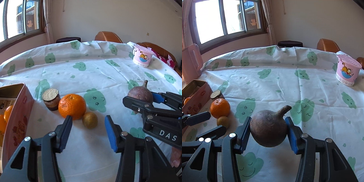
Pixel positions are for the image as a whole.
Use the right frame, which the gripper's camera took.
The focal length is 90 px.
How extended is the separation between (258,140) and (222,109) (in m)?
0.105

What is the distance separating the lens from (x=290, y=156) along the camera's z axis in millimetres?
97

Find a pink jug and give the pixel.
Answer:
[189, 63]

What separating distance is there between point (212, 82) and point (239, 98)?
0.608 feet

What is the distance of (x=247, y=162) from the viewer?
0.302 feet

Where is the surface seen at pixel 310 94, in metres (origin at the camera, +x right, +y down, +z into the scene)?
(0.090, 0.008, 0.192)

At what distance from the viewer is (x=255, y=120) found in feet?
0.300

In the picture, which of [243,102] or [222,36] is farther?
[222,36]

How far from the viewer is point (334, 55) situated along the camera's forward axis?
294mm

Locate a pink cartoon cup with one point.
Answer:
(347, 70)

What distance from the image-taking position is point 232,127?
0.140 metres

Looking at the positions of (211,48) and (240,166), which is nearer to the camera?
(240,166)

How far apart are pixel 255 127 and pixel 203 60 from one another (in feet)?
4.387

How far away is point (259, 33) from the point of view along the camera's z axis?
1.726m

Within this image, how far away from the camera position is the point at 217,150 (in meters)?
0.054

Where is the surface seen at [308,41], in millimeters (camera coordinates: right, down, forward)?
(950, -1324, 1894)

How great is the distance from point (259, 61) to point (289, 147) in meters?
0.321

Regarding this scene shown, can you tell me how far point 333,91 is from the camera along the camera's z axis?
0.200 meters

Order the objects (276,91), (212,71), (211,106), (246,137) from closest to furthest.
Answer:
1. (246,137)
2. (211,106)
3. (276,91)
4. (212,71)

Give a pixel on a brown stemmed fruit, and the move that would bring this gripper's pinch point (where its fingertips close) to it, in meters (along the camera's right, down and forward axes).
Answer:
(269, 128), offset (0.003, -0.007, -0.044)
